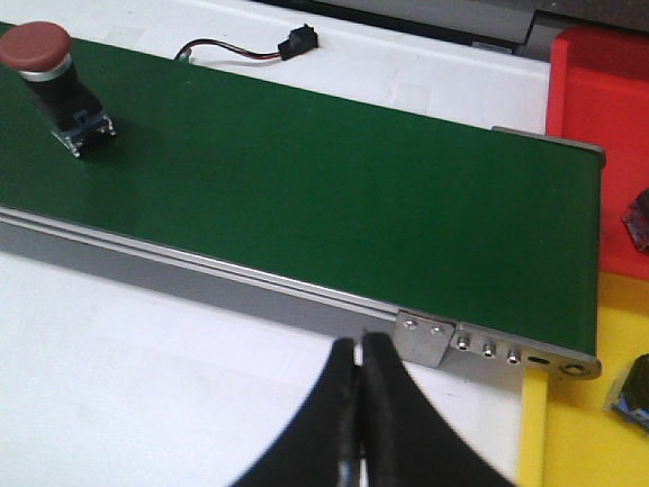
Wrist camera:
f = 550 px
Operator: From the tips of the fingers, how far is it to the yellow tray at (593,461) in centimeters? Answer in a sentence.
Robot: Measured from the fingertips, the yellow tray is 28.2 cm away.
Operator: Determine if the end effector, advanced 9 cm along its pointing direction, would still be short of the red button at (34,45). Return a boolean.
Robot: True
Operator: how much to move the arm left or right and up or down so it lines up with the red button at (34,45)
Give it in centimeters. Answer in a sentence.
Robot: To center the red button at (34,45) on the tool axis, the gripper moves 17.4 cm left and 5.8 cm up.
